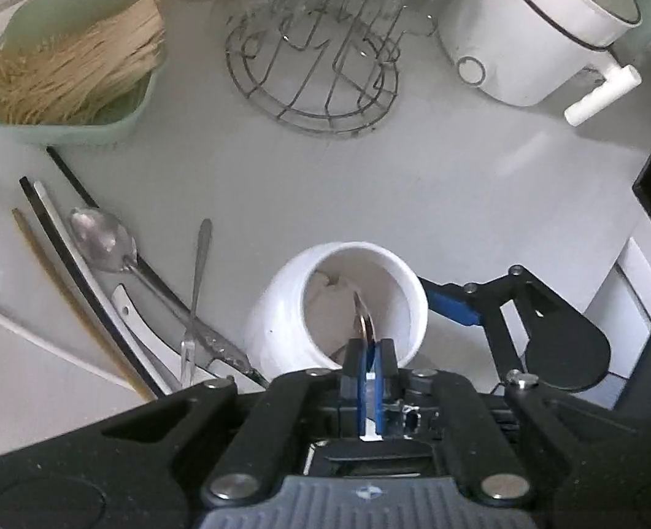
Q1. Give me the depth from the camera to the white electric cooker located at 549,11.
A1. Maybe 334 mm.

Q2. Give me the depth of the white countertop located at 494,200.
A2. Maybe 423 mm.

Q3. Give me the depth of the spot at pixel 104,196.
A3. Maybe 311 mm.

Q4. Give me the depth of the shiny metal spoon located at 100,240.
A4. Maybe 302 mm.

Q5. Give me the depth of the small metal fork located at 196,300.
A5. Maybe 312 mm.

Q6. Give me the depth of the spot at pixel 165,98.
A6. Maybe 347 mm.

